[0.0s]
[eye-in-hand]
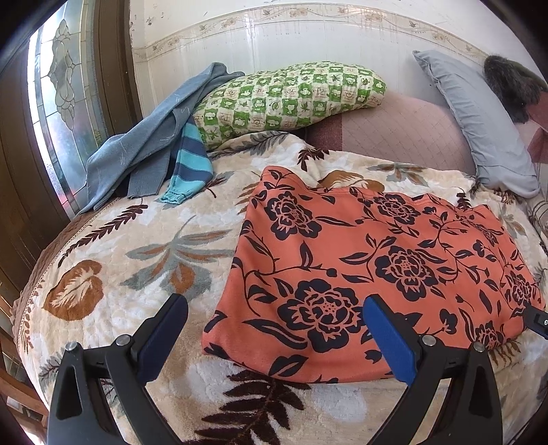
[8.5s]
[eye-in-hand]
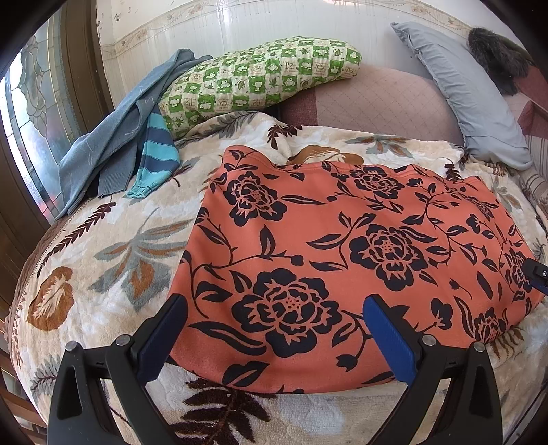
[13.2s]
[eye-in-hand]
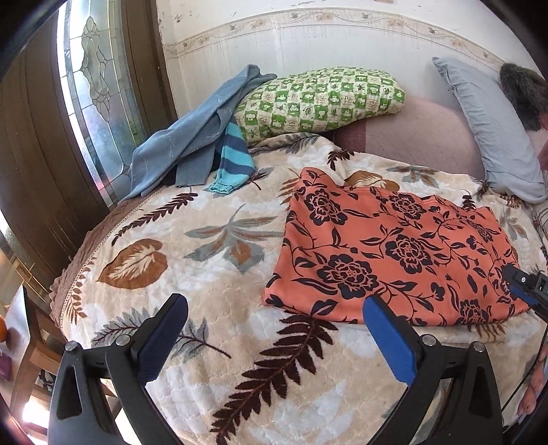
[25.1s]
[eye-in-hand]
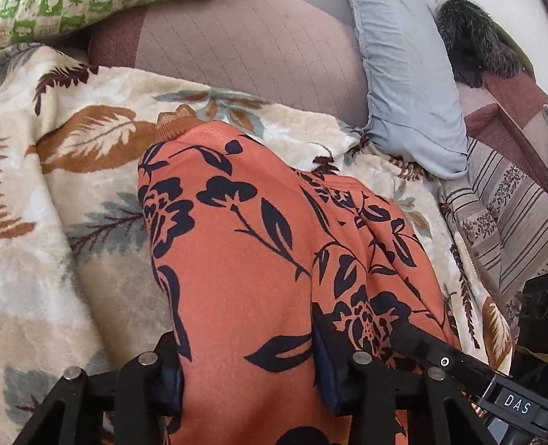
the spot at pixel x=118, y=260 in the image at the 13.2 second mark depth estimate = 31.6 cm
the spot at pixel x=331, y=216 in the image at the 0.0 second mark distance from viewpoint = 26.4 cm
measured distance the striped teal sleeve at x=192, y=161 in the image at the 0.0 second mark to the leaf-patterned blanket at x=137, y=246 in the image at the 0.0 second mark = 24.2 cm
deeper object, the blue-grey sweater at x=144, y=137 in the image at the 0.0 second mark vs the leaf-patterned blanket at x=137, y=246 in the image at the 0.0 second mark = the blue-grey sweater
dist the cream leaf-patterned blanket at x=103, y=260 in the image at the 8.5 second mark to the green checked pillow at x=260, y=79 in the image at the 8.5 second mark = 46.2 cm
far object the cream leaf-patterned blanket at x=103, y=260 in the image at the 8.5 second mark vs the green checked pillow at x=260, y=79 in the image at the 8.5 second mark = the green checked pillow
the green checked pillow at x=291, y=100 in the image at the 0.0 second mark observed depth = 42.6 cm
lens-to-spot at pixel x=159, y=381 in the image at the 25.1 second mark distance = 6.6 cm
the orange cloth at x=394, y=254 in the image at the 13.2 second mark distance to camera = 25.7 cm
